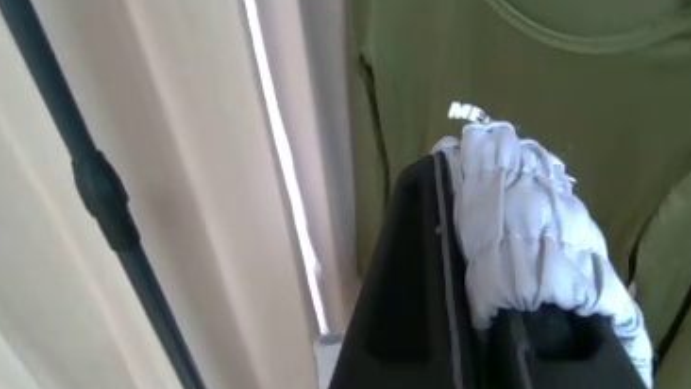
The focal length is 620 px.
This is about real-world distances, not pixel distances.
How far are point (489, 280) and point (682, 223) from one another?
0.400 meters

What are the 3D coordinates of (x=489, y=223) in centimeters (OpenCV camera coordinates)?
(2.3, 0.5, 9.9)

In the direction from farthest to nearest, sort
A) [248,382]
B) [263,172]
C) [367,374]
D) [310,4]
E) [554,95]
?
[248,382] → [263,172] → [310,4] → [554,95] → [367,374]

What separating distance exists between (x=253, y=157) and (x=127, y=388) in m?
0.512

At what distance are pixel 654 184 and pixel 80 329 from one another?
775mm

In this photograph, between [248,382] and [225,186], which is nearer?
[225,186]

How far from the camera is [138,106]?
2.294ft

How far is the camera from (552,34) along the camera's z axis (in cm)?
45.7

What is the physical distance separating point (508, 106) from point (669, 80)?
0.495ft

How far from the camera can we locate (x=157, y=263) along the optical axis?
0.819 m

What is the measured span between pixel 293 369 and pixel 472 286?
0.999m

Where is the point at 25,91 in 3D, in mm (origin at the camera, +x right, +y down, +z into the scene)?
(-317, -103, 652)

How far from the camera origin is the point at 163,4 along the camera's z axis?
62.2cm

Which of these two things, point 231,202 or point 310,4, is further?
point 231,202

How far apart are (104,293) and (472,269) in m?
0.868

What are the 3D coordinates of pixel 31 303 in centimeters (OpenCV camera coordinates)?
(-39.4, 13.7, 82.0)

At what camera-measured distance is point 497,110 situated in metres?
0.541

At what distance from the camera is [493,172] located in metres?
0.109

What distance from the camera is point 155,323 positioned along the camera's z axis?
2.041 ft

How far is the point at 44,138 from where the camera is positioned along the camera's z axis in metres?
0.696

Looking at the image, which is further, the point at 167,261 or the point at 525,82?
the point at 167,261

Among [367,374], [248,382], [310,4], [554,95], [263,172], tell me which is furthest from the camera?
[248,382]

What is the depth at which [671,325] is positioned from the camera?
1.624 feet
